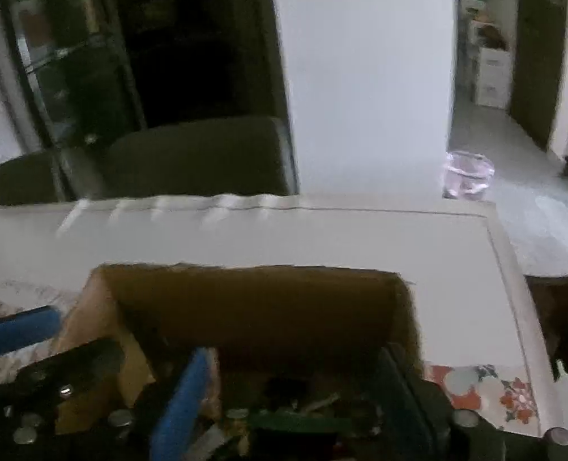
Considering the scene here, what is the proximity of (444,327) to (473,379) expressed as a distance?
2.71 inches

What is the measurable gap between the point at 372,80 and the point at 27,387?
4.077 feet

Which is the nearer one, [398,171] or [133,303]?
[133,303]

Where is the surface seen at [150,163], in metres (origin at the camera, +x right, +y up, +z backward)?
(-0.254, 0.130, -0.625)

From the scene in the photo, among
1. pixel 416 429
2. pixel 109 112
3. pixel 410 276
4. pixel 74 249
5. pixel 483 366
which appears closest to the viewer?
pixel 416 429

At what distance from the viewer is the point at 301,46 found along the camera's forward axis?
1.08 m

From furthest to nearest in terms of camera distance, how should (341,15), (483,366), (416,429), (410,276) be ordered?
(341,15), (410,276), (483,366), (416,429)

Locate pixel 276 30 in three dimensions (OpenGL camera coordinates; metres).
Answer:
(-0.029, 0.684, -1.050)

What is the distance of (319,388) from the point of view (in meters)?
0.28

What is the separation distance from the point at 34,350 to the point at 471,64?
145.10 inches

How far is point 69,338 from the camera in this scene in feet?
0.68

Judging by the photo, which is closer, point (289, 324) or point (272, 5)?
point (289, 324)

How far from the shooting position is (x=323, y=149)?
132.2 cm

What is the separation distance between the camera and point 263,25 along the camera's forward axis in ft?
3.43

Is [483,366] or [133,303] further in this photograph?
[483,366]

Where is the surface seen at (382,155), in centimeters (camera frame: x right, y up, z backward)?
(37.8, 29.3, -129.5)

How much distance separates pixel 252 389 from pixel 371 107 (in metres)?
1.11

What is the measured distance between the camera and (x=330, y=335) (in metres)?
0.25

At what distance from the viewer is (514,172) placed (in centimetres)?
187.9

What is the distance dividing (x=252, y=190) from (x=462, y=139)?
87.59 inches

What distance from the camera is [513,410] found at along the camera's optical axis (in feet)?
0.80

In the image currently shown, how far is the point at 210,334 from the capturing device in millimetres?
278

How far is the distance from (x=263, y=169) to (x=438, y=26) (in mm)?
867
